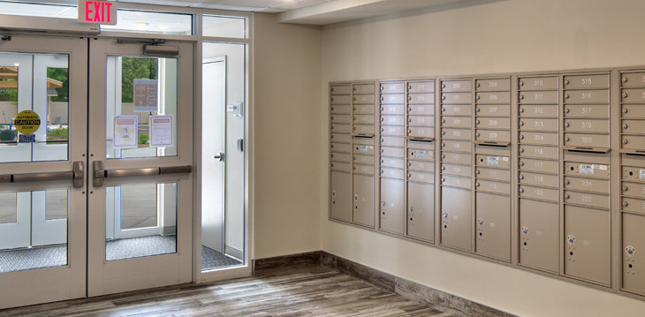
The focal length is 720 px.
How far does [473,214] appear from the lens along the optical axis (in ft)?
16.6

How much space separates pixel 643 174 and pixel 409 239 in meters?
2.23

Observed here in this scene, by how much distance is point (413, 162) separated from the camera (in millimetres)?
5660

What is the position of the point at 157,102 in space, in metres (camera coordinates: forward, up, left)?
(6.05, 0.46, 1.36)

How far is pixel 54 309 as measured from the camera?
545 centimetres

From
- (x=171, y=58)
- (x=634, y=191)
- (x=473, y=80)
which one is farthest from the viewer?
(x=171, y=58)

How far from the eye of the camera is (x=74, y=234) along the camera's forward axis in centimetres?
570

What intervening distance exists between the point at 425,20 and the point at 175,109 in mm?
2204

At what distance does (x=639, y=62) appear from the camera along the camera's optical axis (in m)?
3.90

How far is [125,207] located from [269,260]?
54.3 inches

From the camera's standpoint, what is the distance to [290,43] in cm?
661

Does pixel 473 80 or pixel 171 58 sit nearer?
pixel 473 80

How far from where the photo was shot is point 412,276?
5705 millimetres

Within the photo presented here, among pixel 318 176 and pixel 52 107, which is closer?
pixel 52 107

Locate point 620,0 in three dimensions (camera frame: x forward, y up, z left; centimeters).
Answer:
(401, 89, -168)

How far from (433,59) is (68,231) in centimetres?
313

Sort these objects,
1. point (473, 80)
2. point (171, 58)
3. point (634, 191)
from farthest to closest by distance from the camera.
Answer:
point (171, 58), point (473, 80), point (634, 191)

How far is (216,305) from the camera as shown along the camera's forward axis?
553cm

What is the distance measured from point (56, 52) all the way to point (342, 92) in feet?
7.80

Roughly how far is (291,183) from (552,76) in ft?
9.66

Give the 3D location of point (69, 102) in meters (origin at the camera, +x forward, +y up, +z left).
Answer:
(5.68, 0.43, 1.96)

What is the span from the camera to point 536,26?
453 cm
